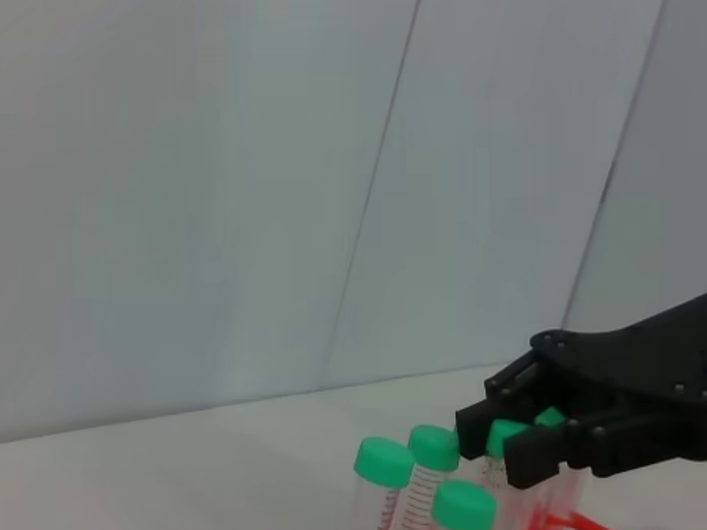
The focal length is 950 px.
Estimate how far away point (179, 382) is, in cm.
64.7
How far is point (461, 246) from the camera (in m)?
0.827
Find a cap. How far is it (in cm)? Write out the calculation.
Location: (464, 508)
Edge pixels: (434, 501), (493, 516)
Apparent size = sqrt((493 - 434)**2 + (516 - 501)**2) = 61 px
Actual size ~ 2.0 cm
Distance = focal length * actual size / apparent size = 950 * 2.0 / 61 = 31.1 cm
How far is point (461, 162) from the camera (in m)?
0.784
